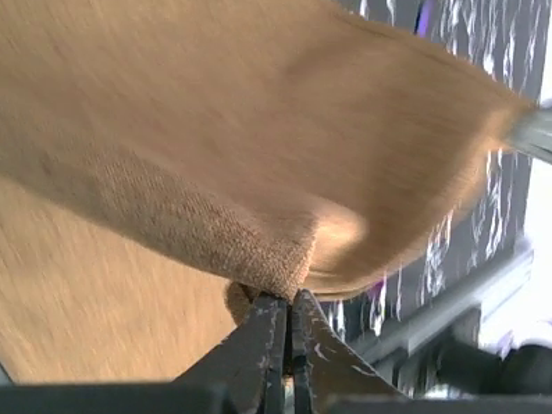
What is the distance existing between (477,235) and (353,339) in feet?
0.83

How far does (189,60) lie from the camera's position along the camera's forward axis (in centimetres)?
27.7

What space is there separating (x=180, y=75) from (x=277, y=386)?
21.5cm

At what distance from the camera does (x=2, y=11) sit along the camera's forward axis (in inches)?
8.75

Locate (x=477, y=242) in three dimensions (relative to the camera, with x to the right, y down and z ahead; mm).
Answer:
(247, 43, 651)

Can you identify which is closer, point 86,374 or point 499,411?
point 499,411

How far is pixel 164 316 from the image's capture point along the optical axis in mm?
317

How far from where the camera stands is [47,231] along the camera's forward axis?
25.7 cm

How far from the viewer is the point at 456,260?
24.22 inches

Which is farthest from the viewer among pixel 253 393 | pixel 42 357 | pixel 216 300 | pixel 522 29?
pixel 522 29

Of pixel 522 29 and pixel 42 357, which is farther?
pixel 522 29

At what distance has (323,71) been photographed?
0.945 feet

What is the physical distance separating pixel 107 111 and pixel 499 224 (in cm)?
58.8

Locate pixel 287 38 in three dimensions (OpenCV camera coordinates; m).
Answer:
(0.007, -0.097, 0.315)

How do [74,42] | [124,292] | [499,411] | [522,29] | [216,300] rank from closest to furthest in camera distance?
[499,411], [74,42], [124,292], [216,300], [522,29]

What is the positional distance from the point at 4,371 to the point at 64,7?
0.17 meters

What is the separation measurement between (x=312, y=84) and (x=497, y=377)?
0.42 meters

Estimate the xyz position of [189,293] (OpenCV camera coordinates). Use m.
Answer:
(-0.051, 0.052, 0.327)

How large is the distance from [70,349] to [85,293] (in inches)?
1.18

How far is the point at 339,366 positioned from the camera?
8.7 centimetres

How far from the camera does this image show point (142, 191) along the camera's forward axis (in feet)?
0.53

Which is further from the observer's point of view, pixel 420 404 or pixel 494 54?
pixel 494 54

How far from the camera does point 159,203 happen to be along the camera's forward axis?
16.0 centimetres
